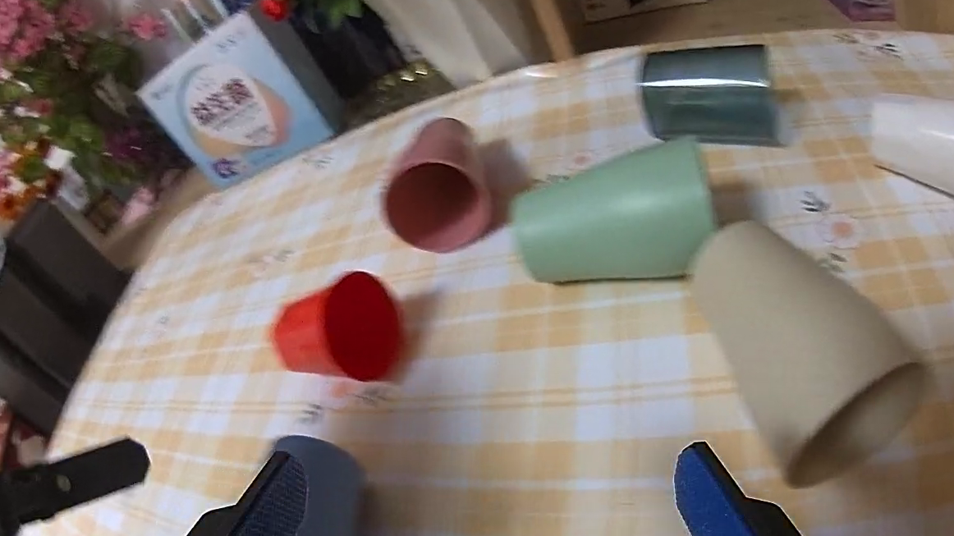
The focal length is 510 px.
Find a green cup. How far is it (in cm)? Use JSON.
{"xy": [633, 217], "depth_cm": 23.3}
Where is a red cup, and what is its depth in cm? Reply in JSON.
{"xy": [346, 329], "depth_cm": 28.7}
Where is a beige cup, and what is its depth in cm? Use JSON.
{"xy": [829, 381], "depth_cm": 13.7}
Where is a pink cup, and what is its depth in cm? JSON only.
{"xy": [437, 195], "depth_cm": 37.5}
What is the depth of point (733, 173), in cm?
29.8
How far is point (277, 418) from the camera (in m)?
0.33
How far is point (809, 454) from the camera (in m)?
0.17
